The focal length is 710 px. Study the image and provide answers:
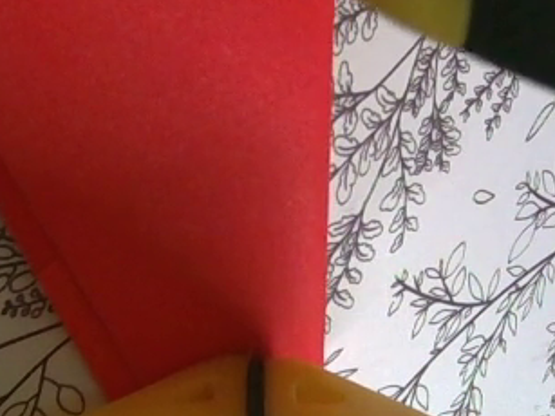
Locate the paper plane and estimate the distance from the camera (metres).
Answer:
(125, 116), 0.072 metres

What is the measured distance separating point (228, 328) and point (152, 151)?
1.05 inches

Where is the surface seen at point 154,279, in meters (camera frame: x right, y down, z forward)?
(-0.014, 0.008, 0.081)

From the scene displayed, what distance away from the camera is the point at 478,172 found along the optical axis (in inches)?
4.61

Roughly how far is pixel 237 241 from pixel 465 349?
6.2cm

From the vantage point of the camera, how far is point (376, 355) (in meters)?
0.115

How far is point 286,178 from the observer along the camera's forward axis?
0.089 metres

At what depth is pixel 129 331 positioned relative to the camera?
81 mm

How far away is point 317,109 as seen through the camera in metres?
0.088

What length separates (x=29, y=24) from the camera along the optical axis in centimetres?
6.3

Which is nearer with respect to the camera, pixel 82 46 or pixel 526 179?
pixel 82 46

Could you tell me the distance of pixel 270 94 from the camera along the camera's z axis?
0.272 ft

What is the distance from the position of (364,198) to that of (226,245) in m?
0.025

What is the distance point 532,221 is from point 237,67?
0.250ft

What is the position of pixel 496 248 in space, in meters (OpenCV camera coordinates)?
(0.038, 0.007, 0.128)

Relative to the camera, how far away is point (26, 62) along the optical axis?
2.52 inches

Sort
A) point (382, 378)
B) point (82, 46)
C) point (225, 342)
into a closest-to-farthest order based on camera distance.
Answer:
1. point (82, 46)
2. point (225, 342)
3. point (382, 378)

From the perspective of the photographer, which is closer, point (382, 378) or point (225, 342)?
point (225, 342)
